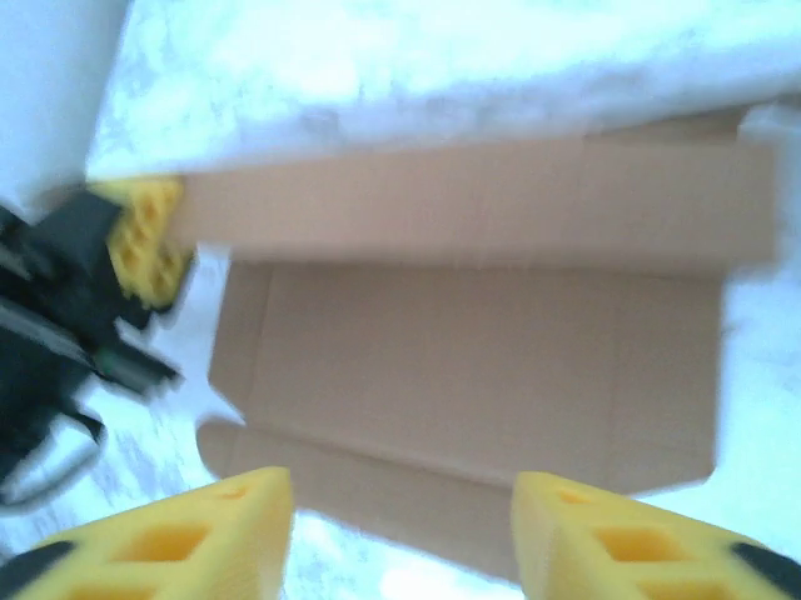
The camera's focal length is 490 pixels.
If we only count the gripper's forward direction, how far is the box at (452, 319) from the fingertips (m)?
0.220
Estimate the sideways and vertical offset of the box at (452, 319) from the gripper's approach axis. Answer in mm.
right: 31 / down: 72
